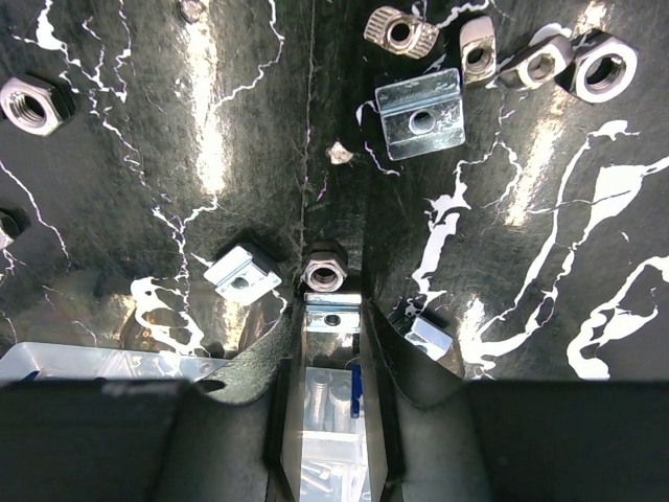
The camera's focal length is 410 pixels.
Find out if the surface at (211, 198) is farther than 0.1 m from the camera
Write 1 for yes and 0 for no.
1
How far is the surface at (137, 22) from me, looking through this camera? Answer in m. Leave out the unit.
0.095
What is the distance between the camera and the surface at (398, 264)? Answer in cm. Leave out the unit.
13.7
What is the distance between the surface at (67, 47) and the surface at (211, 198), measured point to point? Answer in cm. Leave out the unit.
5.0
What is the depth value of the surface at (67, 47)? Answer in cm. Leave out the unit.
9.9
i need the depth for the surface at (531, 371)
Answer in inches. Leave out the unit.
6.7
